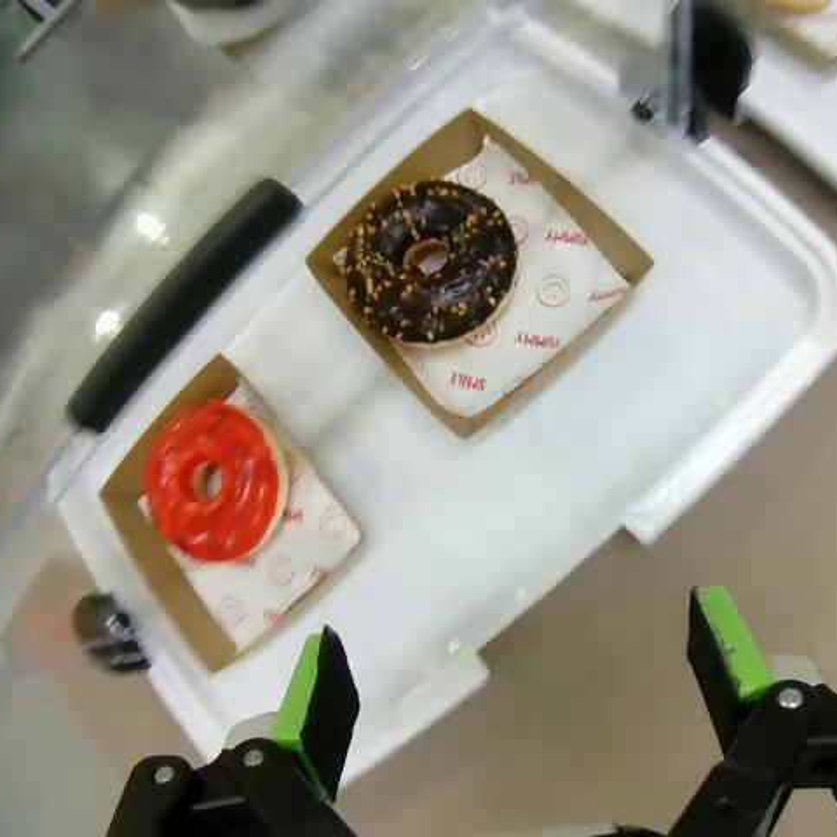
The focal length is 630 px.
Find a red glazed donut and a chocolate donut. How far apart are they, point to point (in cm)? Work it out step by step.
Red glazed donut: pixel (220, 527), depth ≈ 33.0 cm
Chocolate donut: pixel (436, 222), depth ≈ 32.0 cm
Offset across the image ≈ 20.2 cm
Depth offset = 33.0 - 32.0 = 1.0 cm
Straight-line distance = √(offset across the image² + depth offset²) = √(20.2² + 1.0²) = 20.2 cm
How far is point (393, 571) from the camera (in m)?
0.336
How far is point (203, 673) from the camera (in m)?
0.341
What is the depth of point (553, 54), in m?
0.336
